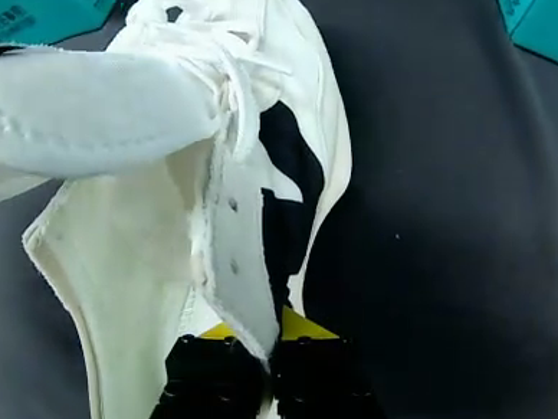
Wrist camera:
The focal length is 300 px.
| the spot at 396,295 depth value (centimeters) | 16.3 |
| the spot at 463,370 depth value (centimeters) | 14.7 |
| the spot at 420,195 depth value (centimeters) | 16.7 |
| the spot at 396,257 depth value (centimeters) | 16.6 |
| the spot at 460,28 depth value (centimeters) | 17.2 |
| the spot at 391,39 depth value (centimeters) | 18.2 |
